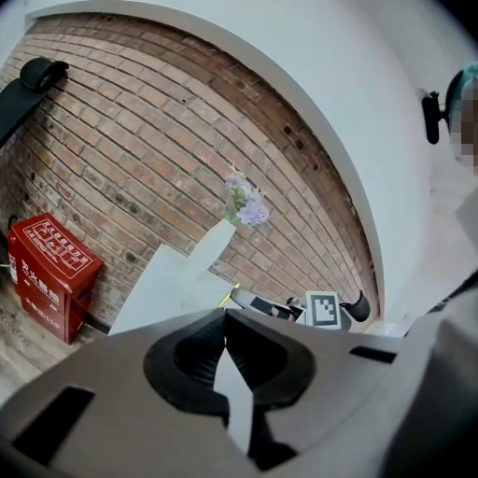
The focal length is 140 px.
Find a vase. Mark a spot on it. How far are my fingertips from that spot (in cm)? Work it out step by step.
Where the fingertips would meet: at (234, 304), depth ≈ 11.0 cm
Vase: at (211, 246), depth ≈ 40.6 cm
Forward = object depth - fingertip depth = 40.6 - 11.0 = 29.6 cm
Right of the fingertips ≈ -4.6 cm
Down from the fingertips ≈ -3.2 cm
Total distance = √(forward² + right² + down²) = √(29.6² + (-4.6)² + (-3.2)²) = 30.1 cm
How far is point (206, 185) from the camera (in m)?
0.47
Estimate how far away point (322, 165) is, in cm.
50.7
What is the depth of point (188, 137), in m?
0.40
